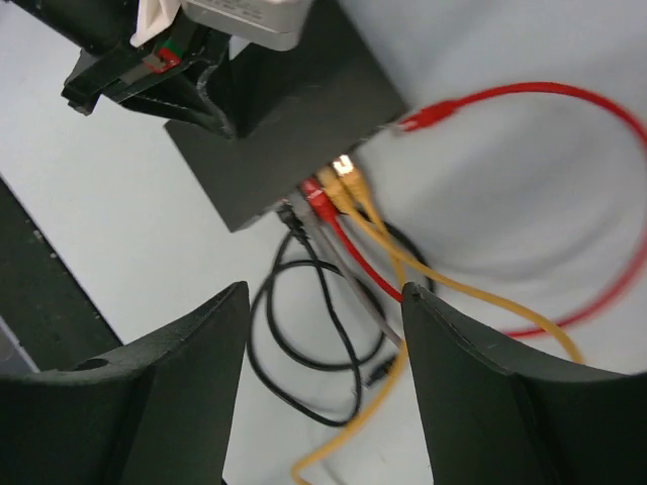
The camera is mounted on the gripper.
Question: Which one is more distant from the lens: the spot at pixel 616,224 or the spot at pixel 49,197?
Answer: The spot at pixel 49,197

Question: So how far away from us is the spot at pixel 462,444 in this picture?
Answer: 0.084 meters

Question: Which of the spot at pixel 316,175 and the spot at pixel 309,377 is at the front, depth-wise?
Answer: The spot at pixel 316,175

Question: 0.15 meters — is the loose red plug at pixel 414,121 closer than that to the camera? (Y/N)
Answer: N

Question: How much distance separates the camera from the spot at pixel 533,216?
Answer: 0.260 meters

